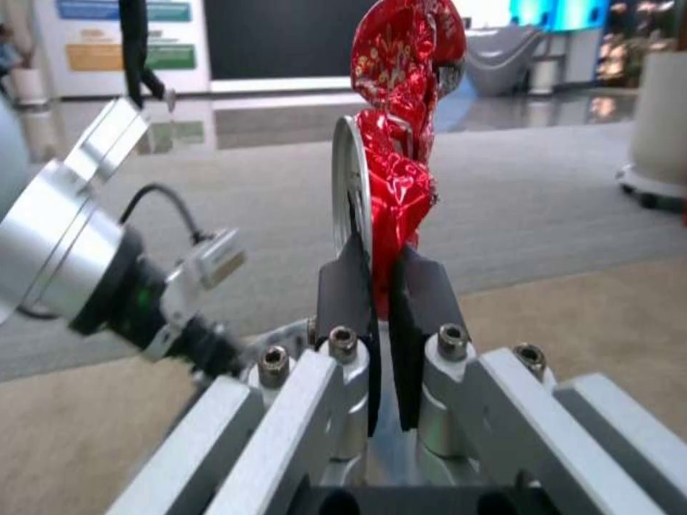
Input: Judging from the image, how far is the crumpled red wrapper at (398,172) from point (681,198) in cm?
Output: 196 cm
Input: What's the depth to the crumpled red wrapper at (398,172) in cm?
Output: 12 cm
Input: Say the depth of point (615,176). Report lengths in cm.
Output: 196 cm
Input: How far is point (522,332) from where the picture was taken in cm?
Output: 85 cm
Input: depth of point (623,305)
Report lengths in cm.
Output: 93 cm
